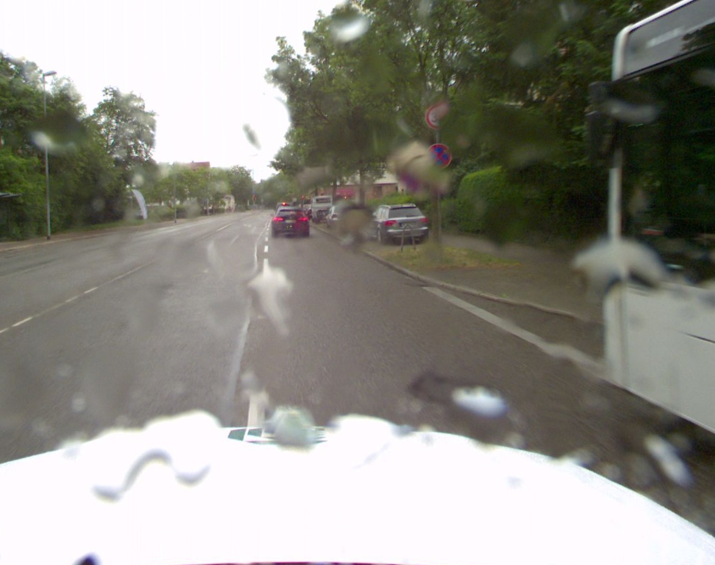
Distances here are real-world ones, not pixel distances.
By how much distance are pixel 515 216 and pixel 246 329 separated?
1411 centimetres

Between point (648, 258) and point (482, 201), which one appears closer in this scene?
point (648, 258)

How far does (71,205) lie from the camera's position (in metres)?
44.5

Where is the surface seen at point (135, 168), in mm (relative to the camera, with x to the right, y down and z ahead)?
(-21076, -10562, 52387)

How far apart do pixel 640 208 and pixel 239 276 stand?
9.62 metres

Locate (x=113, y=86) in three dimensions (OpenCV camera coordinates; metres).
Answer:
(-21.31, -16.72, 47.21)

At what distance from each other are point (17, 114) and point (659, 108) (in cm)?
4273

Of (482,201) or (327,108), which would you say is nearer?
(482,201)

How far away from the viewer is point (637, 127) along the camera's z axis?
4.14m

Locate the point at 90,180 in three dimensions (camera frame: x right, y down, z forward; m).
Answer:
(-21.06, -7.79, 43.22)

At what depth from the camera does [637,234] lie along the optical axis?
415 centimetres

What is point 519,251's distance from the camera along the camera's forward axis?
641 inches

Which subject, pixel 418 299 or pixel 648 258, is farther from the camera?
pixel 418 299

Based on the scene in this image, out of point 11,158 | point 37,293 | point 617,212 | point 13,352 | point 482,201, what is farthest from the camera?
point 11,158

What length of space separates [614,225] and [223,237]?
82.5ft

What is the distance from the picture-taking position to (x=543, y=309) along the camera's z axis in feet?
30.1

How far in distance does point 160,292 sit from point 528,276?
6924mm

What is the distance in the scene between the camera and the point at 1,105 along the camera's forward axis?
113 feet

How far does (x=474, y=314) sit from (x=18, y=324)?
6244mm

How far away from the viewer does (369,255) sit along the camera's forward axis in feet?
59.7

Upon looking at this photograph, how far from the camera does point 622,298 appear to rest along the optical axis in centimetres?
437

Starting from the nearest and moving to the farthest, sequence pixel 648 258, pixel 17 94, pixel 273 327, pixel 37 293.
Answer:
pixel 648 258 → pixel 273 327 → pixel 37 293 → pixel 17 94

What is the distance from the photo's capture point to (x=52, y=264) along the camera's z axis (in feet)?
53.7
